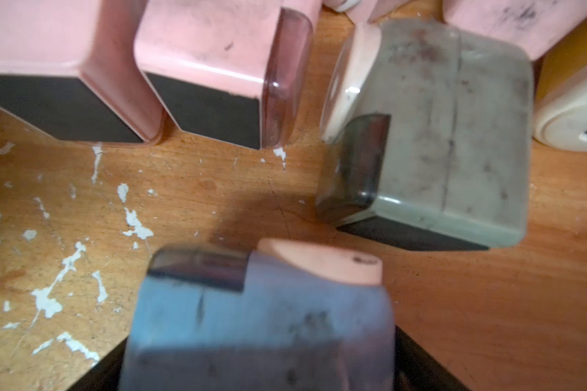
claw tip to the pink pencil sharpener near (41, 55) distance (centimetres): 12.1
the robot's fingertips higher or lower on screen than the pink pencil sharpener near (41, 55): lower
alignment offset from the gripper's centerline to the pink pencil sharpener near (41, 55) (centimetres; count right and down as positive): -7.2, -9.4
